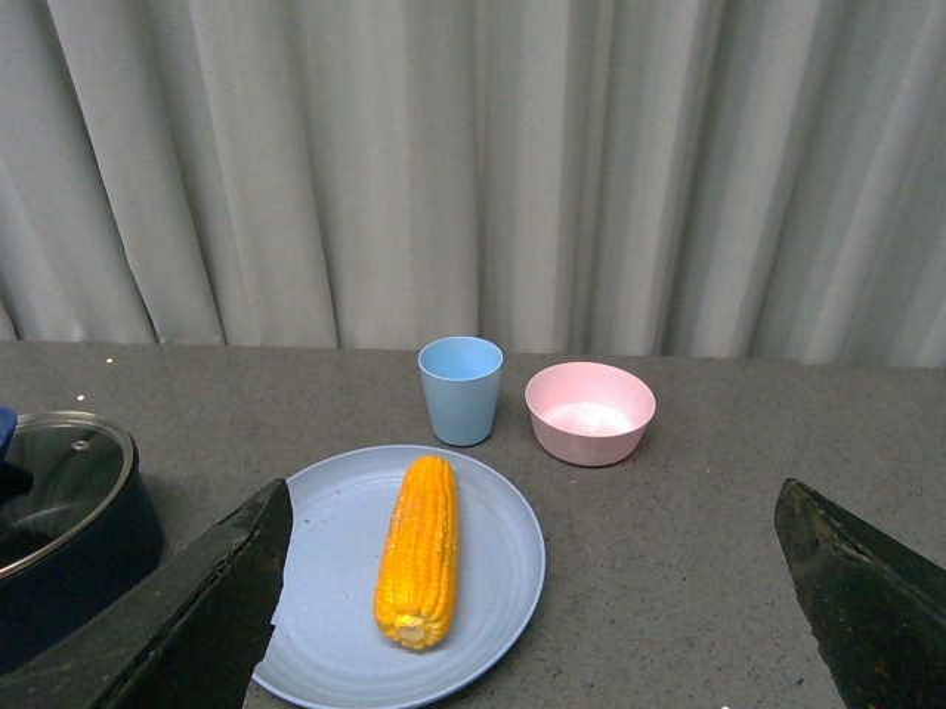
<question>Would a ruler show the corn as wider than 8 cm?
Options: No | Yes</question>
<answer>No</answer>
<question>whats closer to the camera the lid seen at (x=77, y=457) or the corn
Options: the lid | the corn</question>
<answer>the corn</answer>
